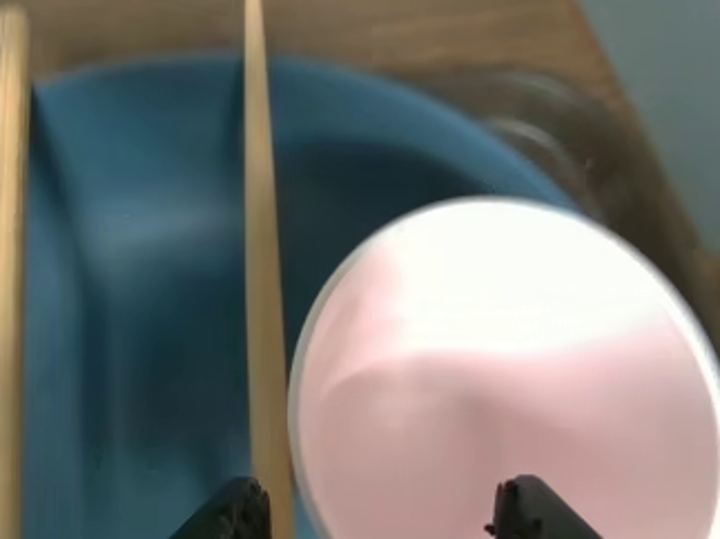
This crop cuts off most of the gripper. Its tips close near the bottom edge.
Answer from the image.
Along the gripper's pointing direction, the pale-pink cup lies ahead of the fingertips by 4.6 cm.
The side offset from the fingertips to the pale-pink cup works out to 2.5 cm to the right.
